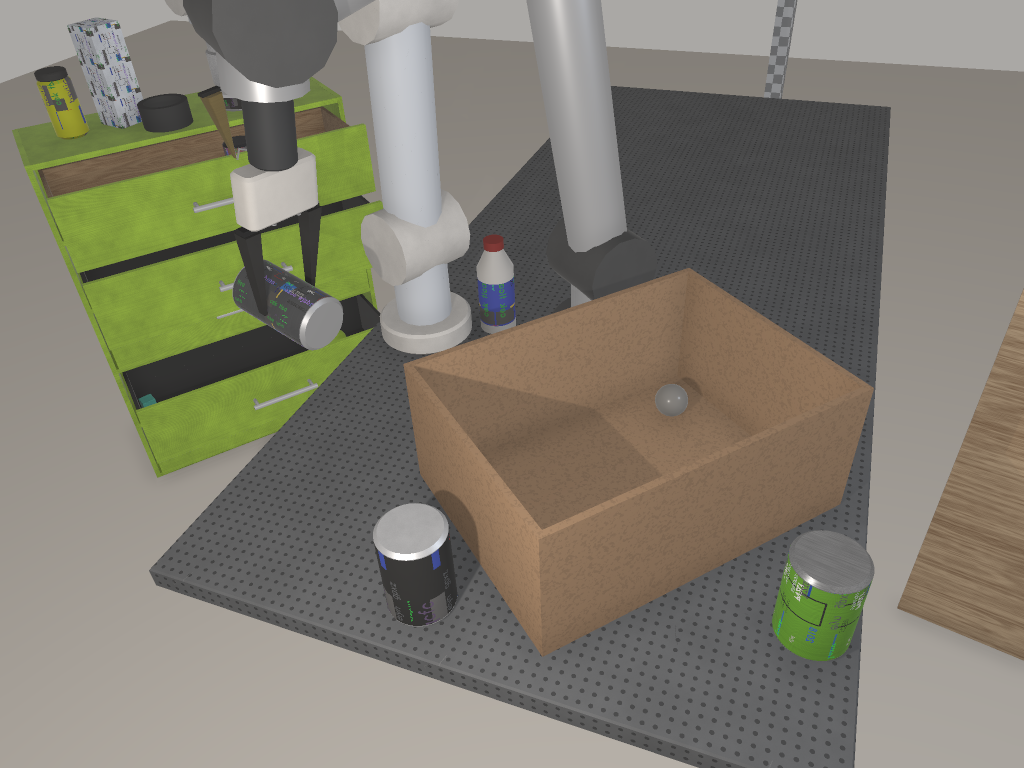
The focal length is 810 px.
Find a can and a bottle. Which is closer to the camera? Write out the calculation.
Can: pixel (292, 307), depth ≈ 89.5 cm
Bottle: pixel (496, 286), depth ≈ 119.1 cm
Comparison: 89.5 < 119.1
Closer: can
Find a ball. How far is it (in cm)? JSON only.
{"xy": [671, 400], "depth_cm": 103.8}
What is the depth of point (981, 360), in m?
2.29
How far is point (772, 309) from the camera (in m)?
1.27
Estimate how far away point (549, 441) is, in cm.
103.6
